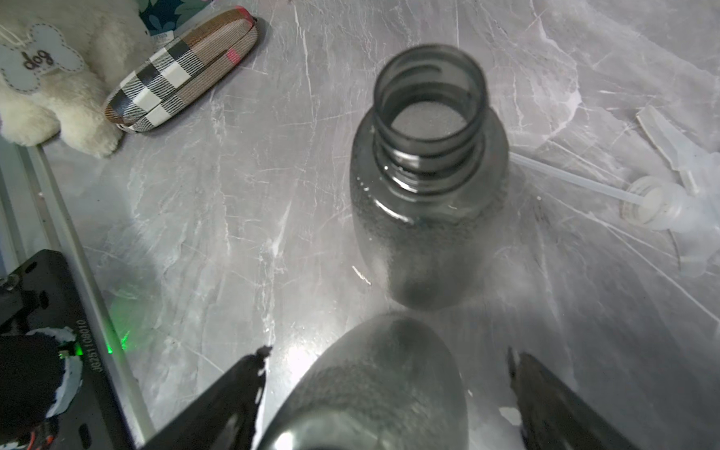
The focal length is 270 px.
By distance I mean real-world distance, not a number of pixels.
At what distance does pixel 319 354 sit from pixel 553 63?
292 millimetres

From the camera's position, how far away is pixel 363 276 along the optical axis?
0.670ft

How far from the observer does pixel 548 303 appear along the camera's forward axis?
17.4cm

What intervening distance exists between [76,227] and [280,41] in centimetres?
25.4

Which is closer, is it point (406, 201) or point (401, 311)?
point (406, 201)

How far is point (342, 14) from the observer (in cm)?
28.5

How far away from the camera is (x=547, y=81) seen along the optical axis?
0.218m

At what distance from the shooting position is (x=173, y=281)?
23.4 cm

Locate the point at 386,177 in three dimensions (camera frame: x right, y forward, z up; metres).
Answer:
(0.008, 0.075, 0.012)

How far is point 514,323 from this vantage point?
0.575ft

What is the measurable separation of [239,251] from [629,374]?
0.911 feet

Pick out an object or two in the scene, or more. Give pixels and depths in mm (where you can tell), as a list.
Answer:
- plaid oblong case [184,68]: 258 mm
- white plush dog [41,63]
- whitish-clear spray nozzle [684,197]

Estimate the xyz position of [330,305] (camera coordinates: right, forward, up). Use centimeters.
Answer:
(-2.1, 20.3, -5.5)

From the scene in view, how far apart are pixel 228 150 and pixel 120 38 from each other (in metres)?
0.148

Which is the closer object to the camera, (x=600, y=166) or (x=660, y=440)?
(x=660, y=440)

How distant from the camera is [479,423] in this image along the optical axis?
165mm

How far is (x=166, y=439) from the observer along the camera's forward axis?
0.071 m

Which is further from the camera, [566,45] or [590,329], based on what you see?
[566,45]
